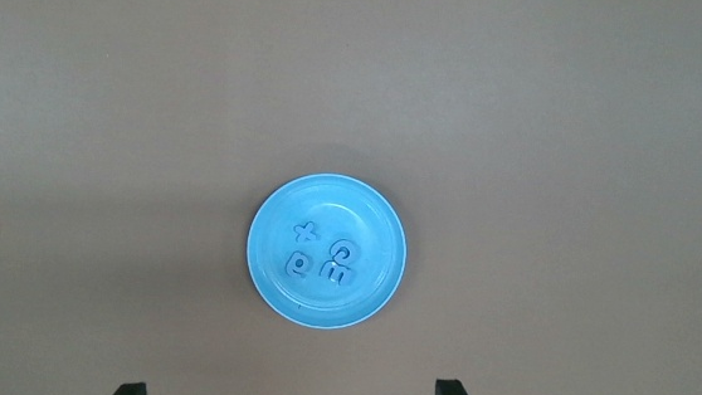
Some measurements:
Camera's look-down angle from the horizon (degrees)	84 degrees
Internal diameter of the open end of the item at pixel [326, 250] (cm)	18.4 cm
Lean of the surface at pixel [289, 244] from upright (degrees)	87 degrees
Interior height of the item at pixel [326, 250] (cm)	1.8 cm
